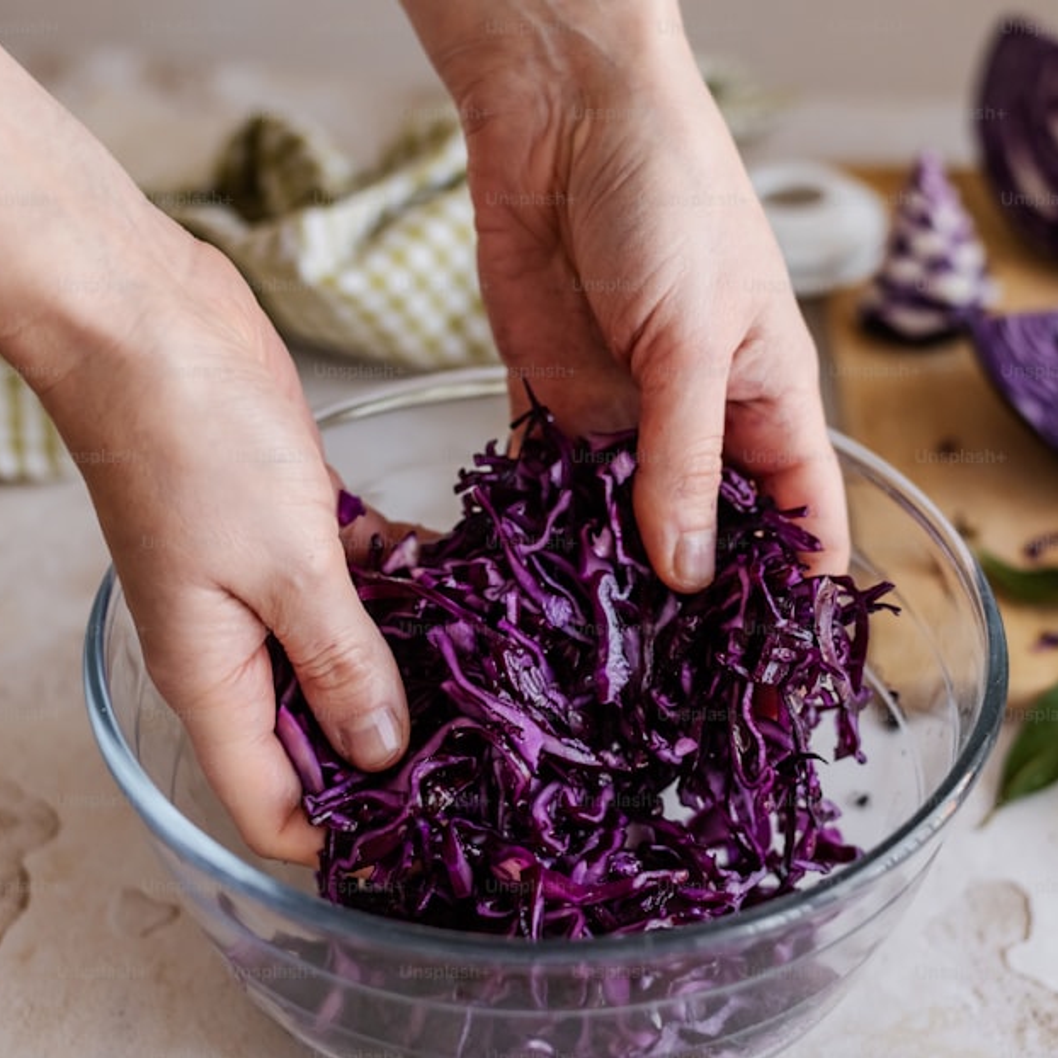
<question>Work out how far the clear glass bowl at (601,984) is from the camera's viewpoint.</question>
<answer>61.3 centimeters</answer>
